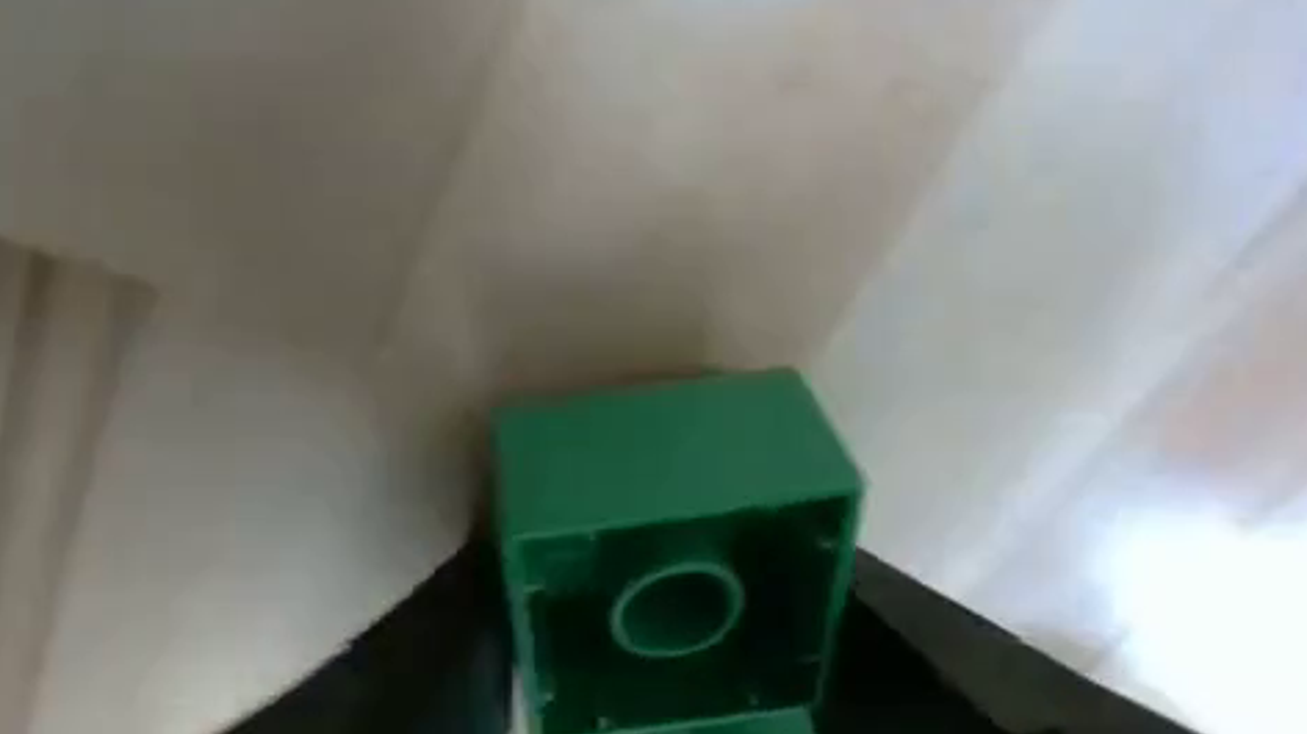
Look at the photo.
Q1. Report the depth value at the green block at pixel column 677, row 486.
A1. Approx. 0.075 meters

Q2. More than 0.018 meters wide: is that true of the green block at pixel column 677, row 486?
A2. Yes

